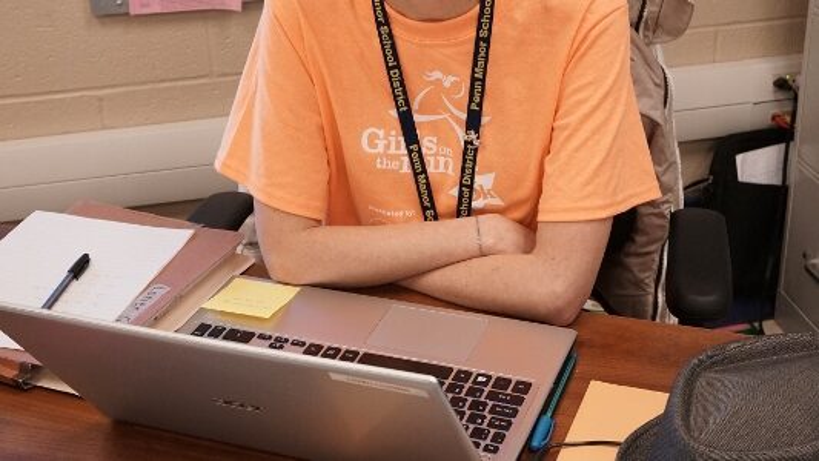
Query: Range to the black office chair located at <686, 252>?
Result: ~1.68 m
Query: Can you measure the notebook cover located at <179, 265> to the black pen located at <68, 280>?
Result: ~0.11 m
